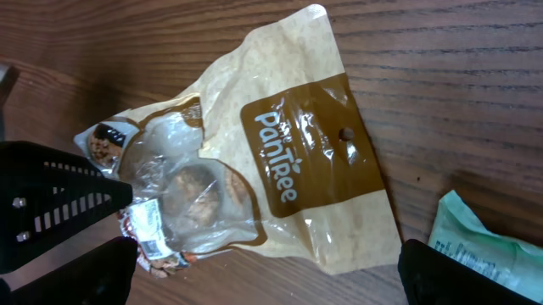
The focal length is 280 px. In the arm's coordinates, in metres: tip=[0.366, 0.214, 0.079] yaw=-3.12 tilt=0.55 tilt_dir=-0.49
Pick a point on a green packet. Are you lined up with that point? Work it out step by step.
Green packet: at (498, 255)
Going straight down, the gripper lands at: (331, 191)
Offset right in the image ≈ 0.076 m
Offset up in the image ≈ -0.012 m
Image right, in the arm's axes = (cos(yaw), sin(yaw)) = (cos(-3.12), sin(-3.12)) = (-1.000, -0.022)
Image up, in the arm's axes = (-sin(yaw), cos(yaw)) = (0.022, -1.000)
Move = offset right * image right + offset up * image up = 0.076 * (-1.000, -0.022) + (-0.012) * (0.022, -1.000) = (-0.076, 0.010) m
Goal = tip + move = (0.366, 0.214) + (-0.076, 0.010) = (0.290, 0.224) m
Length of the move = sqrt((-0.076)^2 + 0.010^2) = 0.077 m
Lined up (within 0.02 m)? 0.077 >= 0.02, so no
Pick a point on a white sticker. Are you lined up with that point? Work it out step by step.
White sticker: at (144, 213)
Going straight down, the gripper lands at: (331, 191)
Offset right in the image ≈ -0.149 m
Offset up in the image ≈ -0.037 m
Image right, in the arm's axes = (cos(yaw), sin(yaw)) = (cos(-3.12), sin(-3.12)) = (-1.000, -0.022)
Image up, in the arm's axes = (-sin(yaw), cos(yaw)) = (0.022, -1.000)
Move = offset right * image right + offset up * image up = -0.149 * (-1.000, -0.022) + (-0.037) * (0.022, -1.000) = (0.148, 0.040) m
Goal = tip + move = (0.366, 0.214) + (0.148, 0.040) = (0.514, 0.254) m
Length of the move = sqrt(0.148^2 + 0.040^2) = 0.153 m
Lined up (within 0.02 m)? 0.153 >= 0.02, so no
